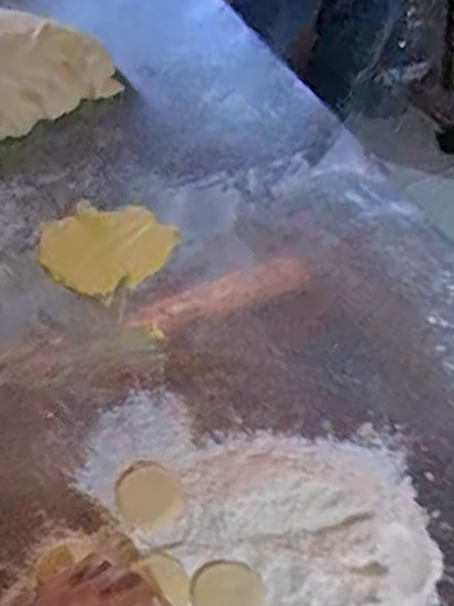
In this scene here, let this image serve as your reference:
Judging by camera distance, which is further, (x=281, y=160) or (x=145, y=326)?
(x=281, y=160)

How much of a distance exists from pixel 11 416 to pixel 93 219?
0.223 metres

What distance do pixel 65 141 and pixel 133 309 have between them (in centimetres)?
23.5

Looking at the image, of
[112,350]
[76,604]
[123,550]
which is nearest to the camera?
[76,604]

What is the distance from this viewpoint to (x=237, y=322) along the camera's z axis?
664 millimetres

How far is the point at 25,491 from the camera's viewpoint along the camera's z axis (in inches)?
22.01

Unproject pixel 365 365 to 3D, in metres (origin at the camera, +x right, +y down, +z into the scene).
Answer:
(0.120, 0.056, 0.657)

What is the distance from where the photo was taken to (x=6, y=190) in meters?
0.740

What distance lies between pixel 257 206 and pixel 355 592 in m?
0.384

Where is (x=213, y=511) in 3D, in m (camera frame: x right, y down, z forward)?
(-0.010, 0.157, 0.539)

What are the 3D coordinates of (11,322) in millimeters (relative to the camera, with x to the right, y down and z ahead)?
(-195, 18, 637)

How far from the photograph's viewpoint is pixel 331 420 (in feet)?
2.033

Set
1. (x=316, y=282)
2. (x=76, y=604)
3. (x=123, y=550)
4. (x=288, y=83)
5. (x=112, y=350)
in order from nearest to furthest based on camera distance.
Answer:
(x=76, y=604) → (x=123, y=550) → (x=112, y=350) → (x=316, y=282) → (x=288, y=83)

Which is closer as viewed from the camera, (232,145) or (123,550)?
(123,550)

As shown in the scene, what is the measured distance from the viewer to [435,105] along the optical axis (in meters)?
1.859

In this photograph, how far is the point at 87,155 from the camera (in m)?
0.772

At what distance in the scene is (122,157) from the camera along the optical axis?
76.9 centimetres

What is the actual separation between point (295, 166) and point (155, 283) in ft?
0.679

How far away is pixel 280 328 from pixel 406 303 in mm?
121

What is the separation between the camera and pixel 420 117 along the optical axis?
188.0 cm

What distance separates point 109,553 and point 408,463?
0.827 feet

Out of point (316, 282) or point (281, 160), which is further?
point (281, 160)

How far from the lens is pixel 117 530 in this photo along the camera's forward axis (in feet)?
1.758
